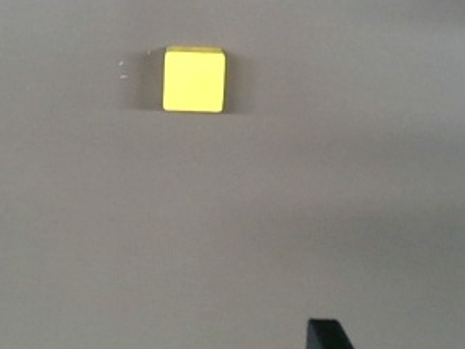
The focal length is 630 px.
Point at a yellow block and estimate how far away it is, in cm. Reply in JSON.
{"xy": [194, 69], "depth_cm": 50.9}
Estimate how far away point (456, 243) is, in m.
0.599
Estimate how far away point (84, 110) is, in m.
0.585
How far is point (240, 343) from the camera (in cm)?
62.5
